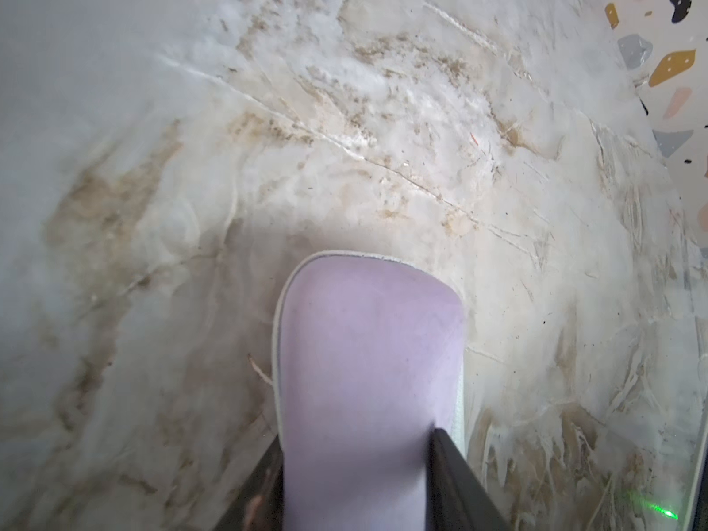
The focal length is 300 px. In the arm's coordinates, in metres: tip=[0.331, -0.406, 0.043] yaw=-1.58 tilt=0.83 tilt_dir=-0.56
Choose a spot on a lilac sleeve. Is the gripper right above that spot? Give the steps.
Lilac sleeve: pixel (370, 350)
Spot straight below the gripper: (366, 444)
Offset right in the picture ≈ -0.008 m
Offset up in the picture ≈ 0.028 m
Picture right, in the arm's axes = (cos(yaw), sin(yaw)) = (cos(-1.58), sin(-1.58)) = (-0.009, -1.000)
Picture up, in the arm's axes = (-sin(yaw), cos(yaw)) = (1.000, -0.009)
Move = offset right × picture right + offset up × picture up = -0.008 × (-0.009, -1.000) + 0.028 × (1.000, -0.009) = (0.028, 0.008) m
Target = tip + move = (0.331, -0.406) + (0.028, 0.008) = (0.359, -0.398) m
Length of the move = √(0.028² + 0.008²) = 0.029 m
Lined up (within 0.02 m)? 0.029 ≥ 0.02, so no
